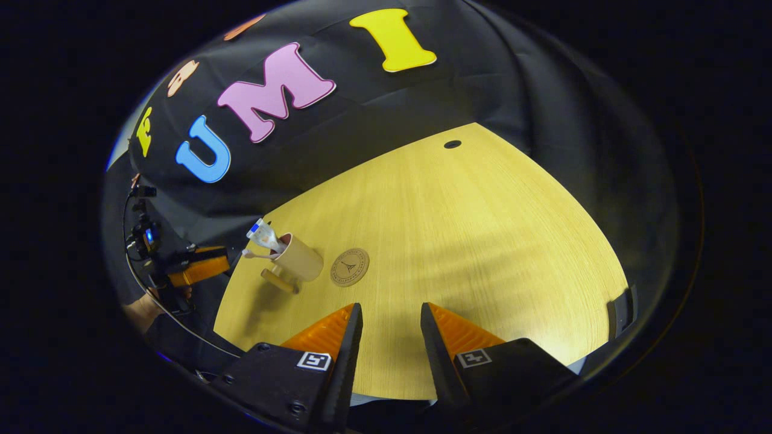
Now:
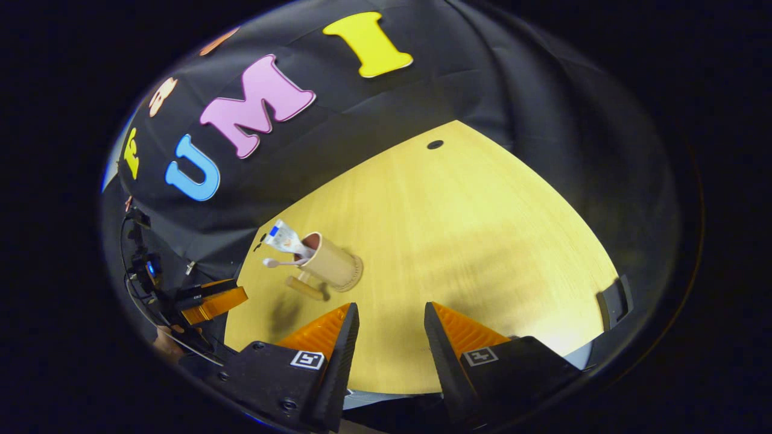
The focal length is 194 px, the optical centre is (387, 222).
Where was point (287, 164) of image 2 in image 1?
[300, 153]
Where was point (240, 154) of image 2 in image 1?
[253, 138]
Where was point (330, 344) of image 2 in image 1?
[336, 345]
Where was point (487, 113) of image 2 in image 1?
[506, 117]
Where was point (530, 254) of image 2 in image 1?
[545, 260]
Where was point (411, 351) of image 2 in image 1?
[411, 353]
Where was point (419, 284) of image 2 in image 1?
[428, 285]
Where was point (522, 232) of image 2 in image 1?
[538, 237]
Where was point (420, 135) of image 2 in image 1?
[438, 134]
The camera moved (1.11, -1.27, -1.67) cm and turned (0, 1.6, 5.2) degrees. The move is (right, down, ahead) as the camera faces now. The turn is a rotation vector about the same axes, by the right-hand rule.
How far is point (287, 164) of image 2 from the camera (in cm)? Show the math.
In image 1: (300, 153)
Lens distortion: too large to triangulate
Depth: about 64.1 cm
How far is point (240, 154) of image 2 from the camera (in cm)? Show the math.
In image 1: (253, 138)
Lens distortion: too large to triangulate
Depth: about 52.2 cm
